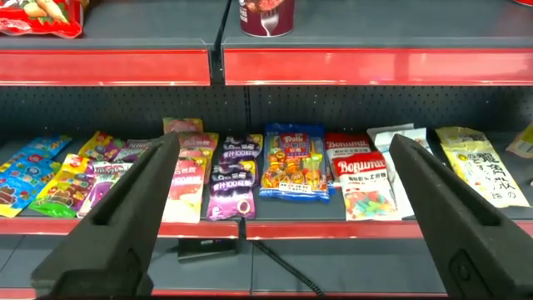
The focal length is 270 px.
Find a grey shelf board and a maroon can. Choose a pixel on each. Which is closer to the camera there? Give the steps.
Grey shelf board: pixel (336, 23), depth ≈ 33.9 cm
Maroon can: pixel (267, 15), depth ≈ 29.9 cm
Compare the depths: 29.9 < 33.9
Closer to the camera: maroon can
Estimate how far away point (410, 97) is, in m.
0.708
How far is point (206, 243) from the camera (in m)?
0.935
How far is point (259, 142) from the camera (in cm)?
73.1
